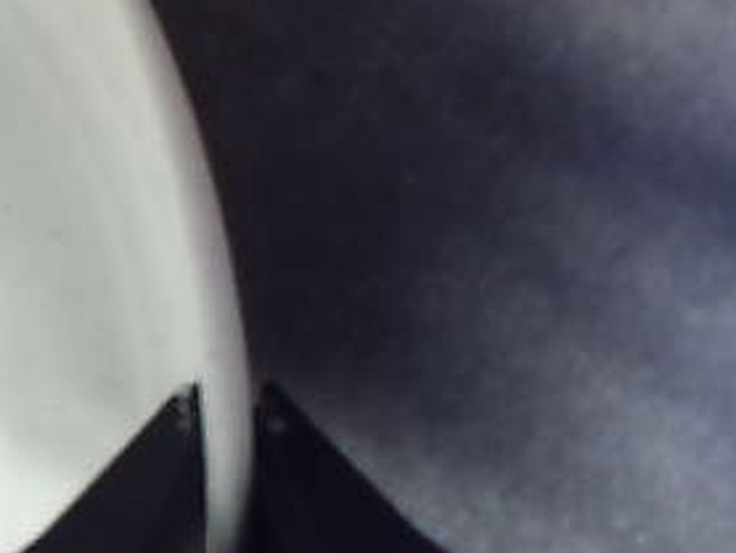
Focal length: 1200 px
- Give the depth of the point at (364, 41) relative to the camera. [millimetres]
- 145 millimetres.
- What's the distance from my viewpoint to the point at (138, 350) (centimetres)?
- 15.0 centimetres.
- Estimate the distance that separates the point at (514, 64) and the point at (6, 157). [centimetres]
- 6.4 centimetres.
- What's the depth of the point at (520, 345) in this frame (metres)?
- 0.153 metres.
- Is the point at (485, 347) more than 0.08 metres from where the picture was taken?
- Yes.
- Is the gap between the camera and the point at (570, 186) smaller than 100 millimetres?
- No.
